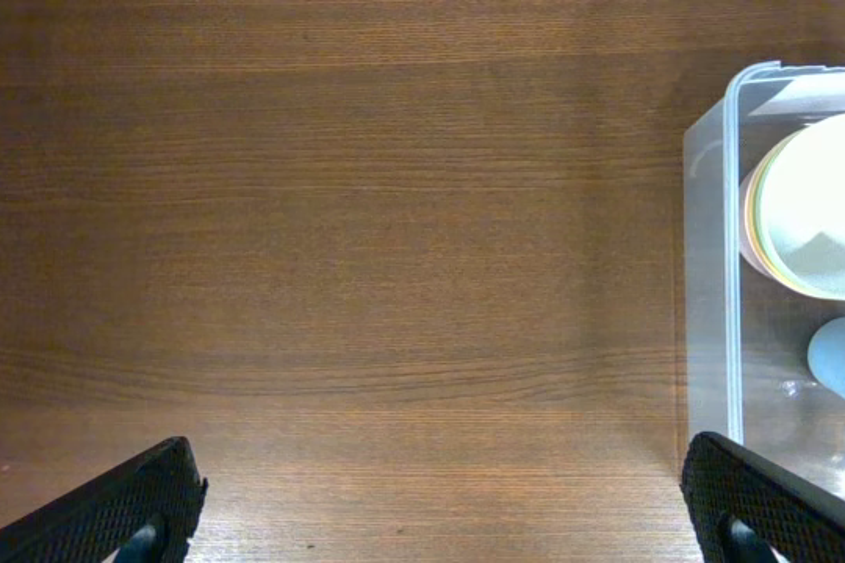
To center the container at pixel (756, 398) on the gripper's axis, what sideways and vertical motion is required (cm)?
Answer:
The sideways and vertical offset from the gripper's axis to the container at pixel (756, 398) is 24.3 cm to the right and 18.4 cm down.
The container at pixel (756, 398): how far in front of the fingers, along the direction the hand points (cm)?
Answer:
I'd say 24.7 cm.
